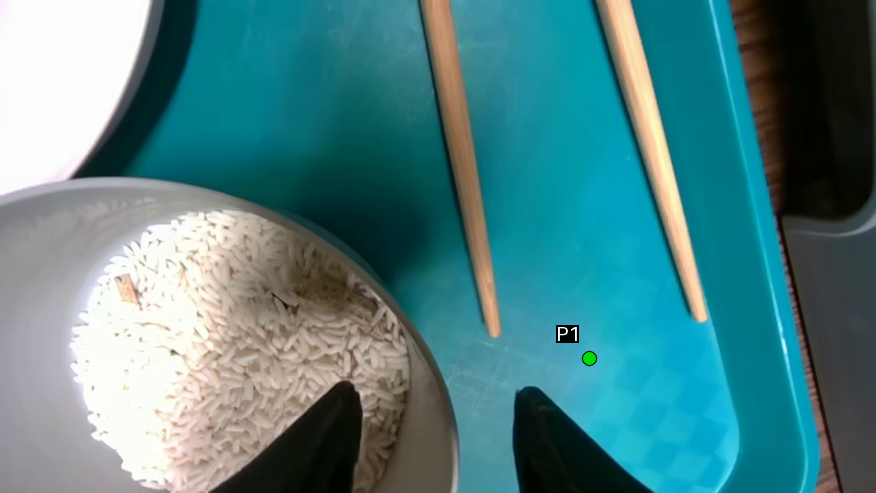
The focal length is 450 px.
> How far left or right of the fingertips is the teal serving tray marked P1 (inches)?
right: 1.9
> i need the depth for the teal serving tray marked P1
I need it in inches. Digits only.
5.6
